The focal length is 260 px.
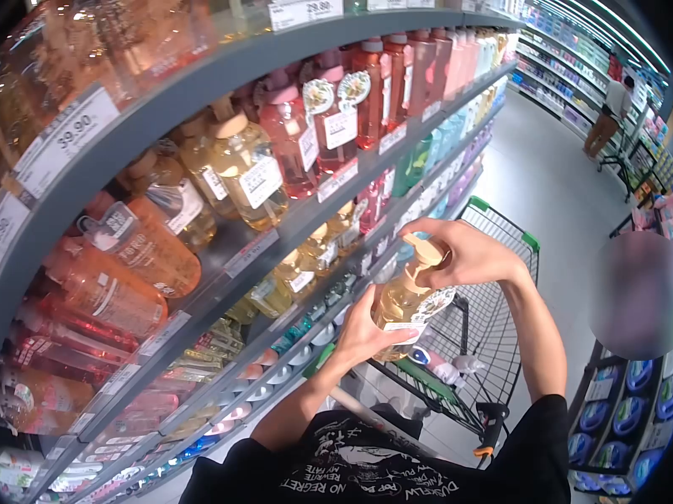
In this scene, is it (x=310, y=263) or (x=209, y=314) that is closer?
(x=209, y=314)

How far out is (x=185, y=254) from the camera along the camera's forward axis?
343 mm

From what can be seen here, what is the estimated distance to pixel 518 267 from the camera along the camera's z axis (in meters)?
0.234

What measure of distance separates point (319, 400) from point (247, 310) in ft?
1.162

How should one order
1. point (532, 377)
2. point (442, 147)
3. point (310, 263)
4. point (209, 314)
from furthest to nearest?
point (442, 147)
point (310, 263)
point (209, 314)
point (532, 377)

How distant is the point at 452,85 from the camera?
55.3 cm

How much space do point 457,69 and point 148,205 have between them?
76.4cm

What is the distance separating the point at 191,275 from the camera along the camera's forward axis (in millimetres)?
369

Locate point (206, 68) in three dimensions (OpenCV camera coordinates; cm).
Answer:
(-10.9, -16.1, 16.0)

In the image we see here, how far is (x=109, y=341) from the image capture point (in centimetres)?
31.7

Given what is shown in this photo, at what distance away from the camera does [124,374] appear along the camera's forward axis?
27.6cm

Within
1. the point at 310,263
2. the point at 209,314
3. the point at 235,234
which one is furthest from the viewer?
the point at 310,263

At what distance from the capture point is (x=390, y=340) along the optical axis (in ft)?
1.151

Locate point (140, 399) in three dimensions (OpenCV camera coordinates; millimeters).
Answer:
(-451, 348, 396)

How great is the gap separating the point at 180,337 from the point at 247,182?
10.76 inches

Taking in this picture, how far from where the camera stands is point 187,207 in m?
0.333

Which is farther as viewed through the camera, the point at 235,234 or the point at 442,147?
the point at 442,147

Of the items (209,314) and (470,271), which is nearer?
(470,271)

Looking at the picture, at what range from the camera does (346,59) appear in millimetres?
353

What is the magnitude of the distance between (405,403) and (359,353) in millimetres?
1148

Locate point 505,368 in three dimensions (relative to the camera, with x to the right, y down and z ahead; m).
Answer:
(0.524, 0.349, 0.605)

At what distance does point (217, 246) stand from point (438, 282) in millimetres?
366

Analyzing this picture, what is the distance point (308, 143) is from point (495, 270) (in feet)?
0.995
